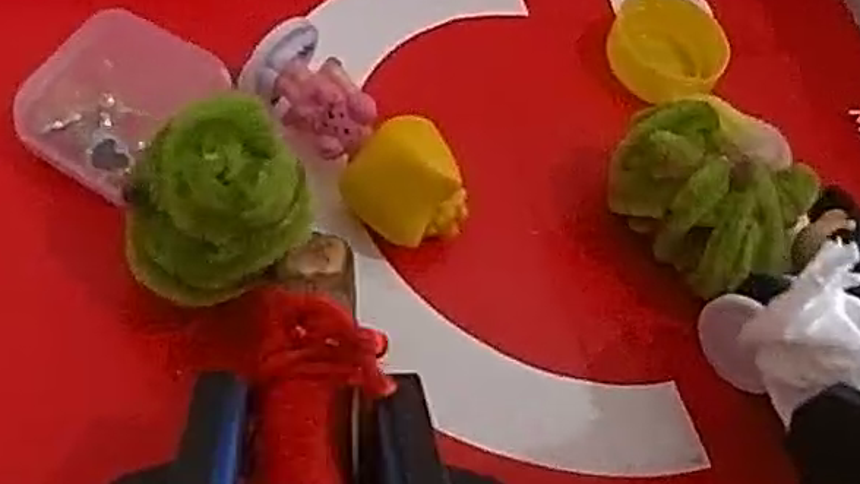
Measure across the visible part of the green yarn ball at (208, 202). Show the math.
Physical size: about 3.1 cm
Opposite edges: (127, 253), (292, 150)
Size in the image = sqrt((292 - 127)^2 + (253 - 150)^2) = 195 px
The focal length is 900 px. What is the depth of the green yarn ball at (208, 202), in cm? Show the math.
Depth = focal length * physical size / size in the image = 900 * 3.1 / 195 = 14.3 cm
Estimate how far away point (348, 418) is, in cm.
11.6
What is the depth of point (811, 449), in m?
0.122
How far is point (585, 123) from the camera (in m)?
0.198
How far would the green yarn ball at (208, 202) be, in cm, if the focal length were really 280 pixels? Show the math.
Depth = focal length * physical size / size in the image = 280 * 3.1 / 195 = 4.5 cm
